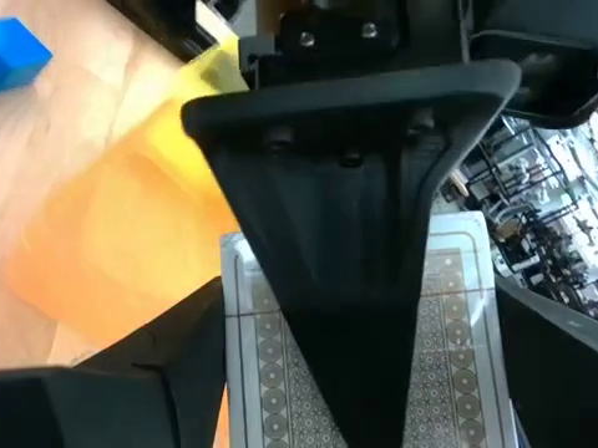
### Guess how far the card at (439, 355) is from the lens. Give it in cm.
8.2 cm

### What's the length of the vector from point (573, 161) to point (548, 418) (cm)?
537.3 cm

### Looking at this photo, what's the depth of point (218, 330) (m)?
0.088 m

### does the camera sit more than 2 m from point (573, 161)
yes

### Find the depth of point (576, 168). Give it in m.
4.392 m

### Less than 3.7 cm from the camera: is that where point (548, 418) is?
no

